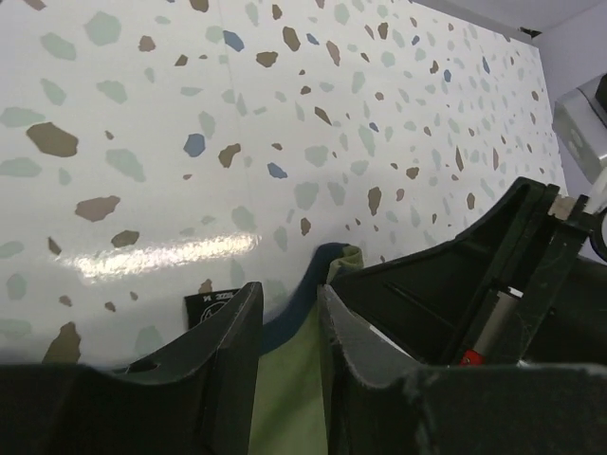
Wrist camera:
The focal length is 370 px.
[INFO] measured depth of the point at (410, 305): 0.193 metres
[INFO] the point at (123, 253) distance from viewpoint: 0.192 metres
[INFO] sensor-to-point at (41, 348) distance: 0.167 metres
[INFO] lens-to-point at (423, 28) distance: 0.374 metres
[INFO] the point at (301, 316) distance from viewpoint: 0.246 metres
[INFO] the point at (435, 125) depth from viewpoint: 0.364 metres
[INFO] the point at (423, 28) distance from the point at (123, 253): 0.355 metres
